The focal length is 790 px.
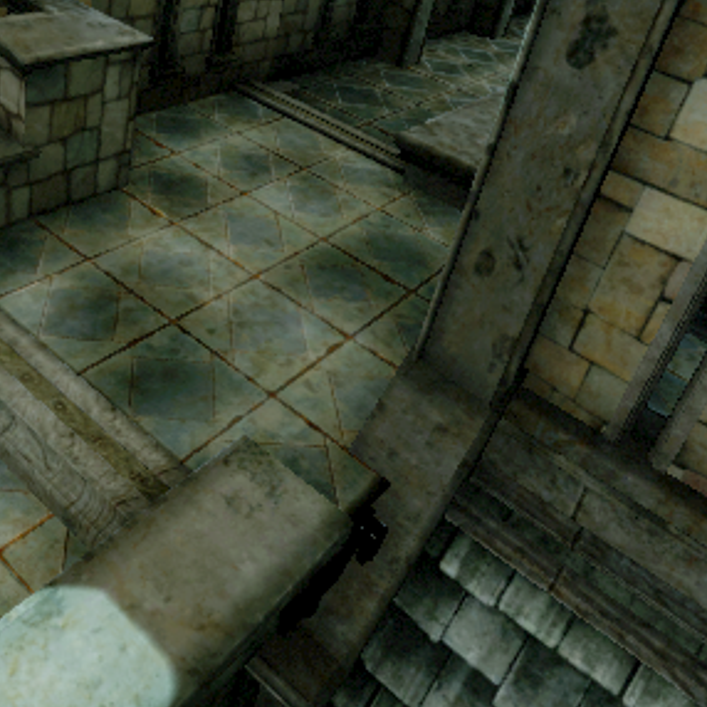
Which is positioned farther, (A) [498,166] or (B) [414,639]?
(B) [414,639]

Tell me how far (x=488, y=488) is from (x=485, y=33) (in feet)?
37.6

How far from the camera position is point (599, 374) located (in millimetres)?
5125

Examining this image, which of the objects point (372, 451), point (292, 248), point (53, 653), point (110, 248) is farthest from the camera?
point (292, 248)

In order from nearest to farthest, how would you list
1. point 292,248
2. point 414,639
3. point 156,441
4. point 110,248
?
point 156,441 < point 414,639 < point 110,248 < point 292,248

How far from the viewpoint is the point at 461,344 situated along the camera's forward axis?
526 cm

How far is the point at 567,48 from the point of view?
13.2 feet

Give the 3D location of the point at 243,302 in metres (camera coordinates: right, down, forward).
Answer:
(-0.91, -0.44, 6.43)

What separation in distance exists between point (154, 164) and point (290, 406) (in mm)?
3483

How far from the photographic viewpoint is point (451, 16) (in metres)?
14.0

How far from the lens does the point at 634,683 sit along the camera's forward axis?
216 inches

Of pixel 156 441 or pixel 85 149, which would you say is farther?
pixel 85 149

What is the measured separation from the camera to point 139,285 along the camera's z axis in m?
6.26

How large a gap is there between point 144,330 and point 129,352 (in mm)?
273

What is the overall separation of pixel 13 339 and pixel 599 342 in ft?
12.4

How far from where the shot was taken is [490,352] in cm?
516

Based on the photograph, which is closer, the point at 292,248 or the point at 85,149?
the point at 85,149

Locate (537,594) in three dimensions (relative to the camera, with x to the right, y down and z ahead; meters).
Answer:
(1.15, 1.46, 5.70)

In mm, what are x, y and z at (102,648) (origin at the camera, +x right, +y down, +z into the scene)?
(-1128, 1257, 3762)

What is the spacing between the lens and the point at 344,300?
22.3ft

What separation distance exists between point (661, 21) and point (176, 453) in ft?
12.1

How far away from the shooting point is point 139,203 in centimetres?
716

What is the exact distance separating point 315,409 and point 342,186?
11.2 ft
